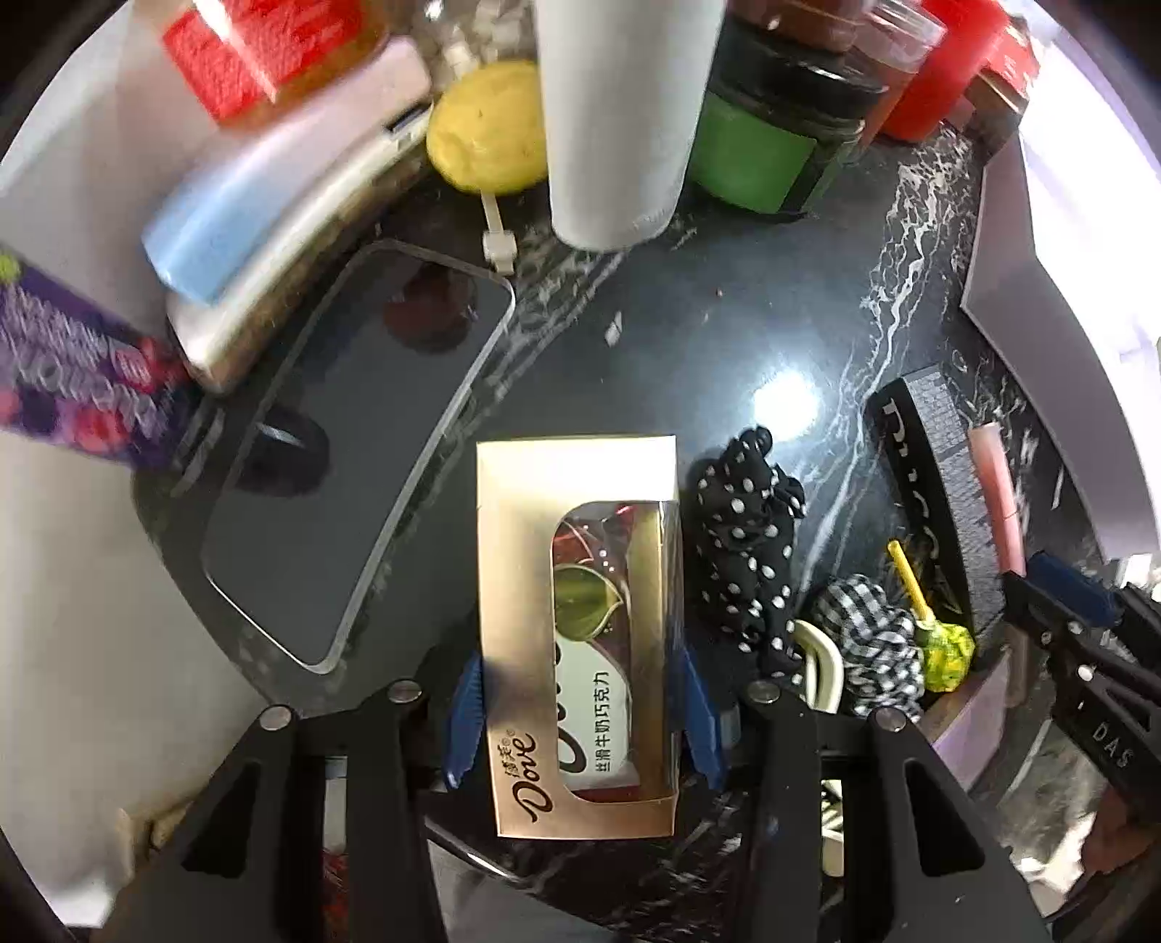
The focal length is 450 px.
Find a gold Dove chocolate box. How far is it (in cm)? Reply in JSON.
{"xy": [578, 519], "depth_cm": 9.1}
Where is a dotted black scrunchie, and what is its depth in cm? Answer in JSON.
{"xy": [747, 505], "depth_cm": 11.1}
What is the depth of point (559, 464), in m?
0.093
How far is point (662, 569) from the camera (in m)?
0.090
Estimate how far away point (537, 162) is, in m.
0.121
